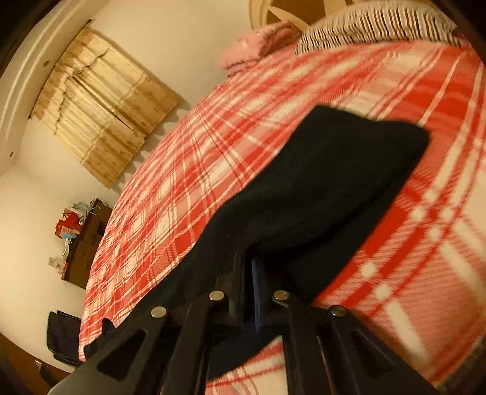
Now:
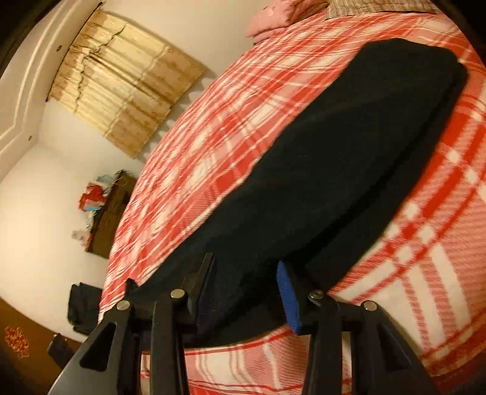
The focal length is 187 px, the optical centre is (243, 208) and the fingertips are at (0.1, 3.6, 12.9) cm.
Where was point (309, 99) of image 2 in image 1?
[257, 167]
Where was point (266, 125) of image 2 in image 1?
[220, 186]
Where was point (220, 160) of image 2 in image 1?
[181, 217]
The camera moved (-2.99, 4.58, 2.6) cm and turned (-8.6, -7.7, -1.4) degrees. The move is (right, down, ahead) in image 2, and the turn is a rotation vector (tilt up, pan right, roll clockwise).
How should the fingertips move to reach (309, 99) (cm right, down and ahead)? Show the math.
Match in image 1: (257, 167)
Lens distortion: too large to triangulate
Estimated depth ≈ 19.5 cm
Right of the camera ≈ 8.4 cm
Down from the camera ≈ -13.8 cm
From the fingertips = (right, down, depth) - fingertips = (8.4, -13.8, 19.5) - (0.1, 3.6, 12.9) = (8.3, -17.4, 6.6) cm
Would the fingertips close on that exact spot? no
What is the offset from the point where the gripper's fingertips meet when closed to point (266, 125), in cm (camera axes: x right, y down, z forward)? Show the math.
Match in image 1: (220, 186)
Lens distortion: too large to triangulate
Estimated depth ≈ 25.3 cm
Right of the camera ≈ 3.4 cm
Down from the camera ≈ -12.3 cm
From the fingertips = (right, down, depth) - fingertips = (3.4, -12.3, 25.3) - (0.1, 3.6, 12.9) = (3.3, -15.9, 12.4) cm
Would the fingertips close on that exact spot? no
